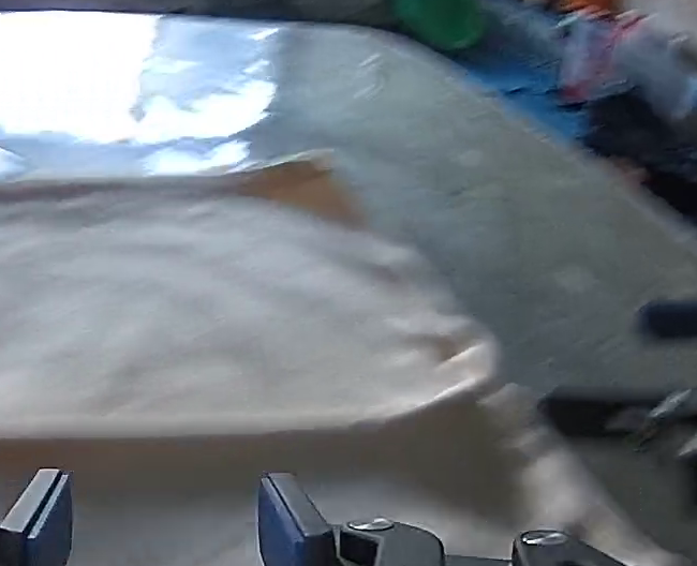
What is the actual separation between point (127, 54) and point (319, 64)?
0.182m

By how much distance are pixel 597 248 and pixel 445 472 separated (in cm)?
31.3

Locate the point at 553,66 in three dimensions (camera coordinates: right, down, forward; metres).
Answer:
(0.623, -0.622, 2.236)

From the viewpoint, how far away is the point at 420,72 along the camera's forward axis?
2.566 ft

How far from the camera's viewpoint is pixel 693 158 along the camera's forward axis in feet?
5.605

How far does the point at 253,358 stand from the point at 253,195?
134 mm

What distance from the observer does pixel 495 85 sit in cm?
203.2

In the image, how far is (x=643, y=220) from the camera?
0.619 metres

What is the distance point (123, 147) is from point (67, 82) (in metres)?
0.106

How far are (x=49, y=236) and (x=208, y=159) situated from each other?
14.5 centimetres

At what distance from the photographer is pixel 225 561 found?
0.214 metres

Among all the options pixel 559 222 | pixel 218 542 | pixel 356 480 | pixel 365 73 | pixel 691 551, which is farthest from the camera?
pixel 365 73

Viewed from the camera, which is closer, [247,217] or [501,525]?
[501,525]

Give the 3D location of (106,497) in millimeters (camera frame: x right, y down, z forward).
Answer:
(-67, 62, 214)

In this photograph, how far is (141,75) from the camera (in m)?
0.558

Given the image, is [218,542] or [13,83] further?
[13,83]

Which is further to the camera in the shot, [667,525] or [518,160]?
[518,160]

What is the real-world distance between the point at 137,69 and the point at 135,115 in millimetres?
94

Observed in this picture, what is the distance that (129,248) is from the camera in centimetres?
35.0

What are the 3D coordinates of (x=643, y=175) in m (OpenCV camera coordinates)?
(0.661, -0.232, 1.666)

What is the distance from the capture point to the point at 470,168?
0.584m

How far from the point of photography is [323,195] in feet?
1.399

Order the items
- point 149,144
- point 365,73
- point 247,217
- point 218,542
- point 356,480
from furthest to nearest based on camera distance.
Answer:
point 365,73 → point 149,144 → point 247,217 → point 356,480 → point 218,542
